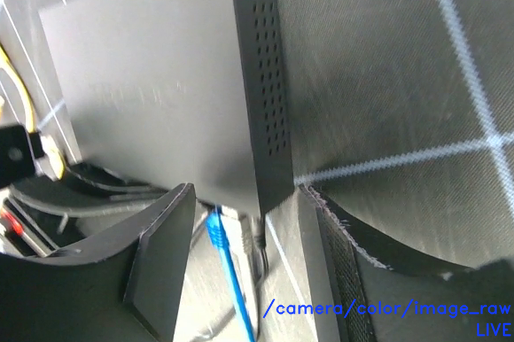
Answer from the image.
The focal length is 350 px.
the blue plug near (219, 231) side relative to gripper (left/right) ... left
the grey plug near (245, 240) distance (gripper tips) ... 3.0 cm
